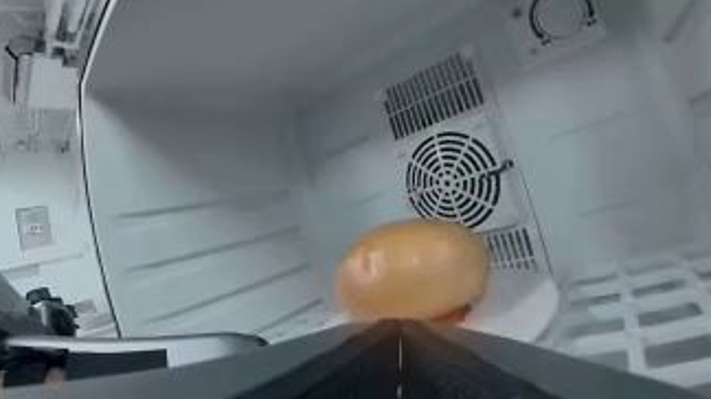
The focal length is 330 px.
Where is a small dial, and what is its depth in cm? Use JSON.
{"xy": [558, 16], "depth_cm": 21.8}
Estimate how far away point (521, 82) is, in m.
0.236
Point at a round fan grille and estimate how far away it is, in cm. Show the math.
Location: (450, 176)
Edges: (408, 164), (498, 190)
Size in the image = √((498 − 408)² + (190 − 164)²) = 94 px
Physical size ≈ 7.9 cm
Depth = focal length × physical size / size in the image = 330 × 7.9 / 94 = 27.7 cm
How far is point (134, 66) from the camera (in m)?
0.201
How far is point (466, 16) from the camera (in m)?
0.253
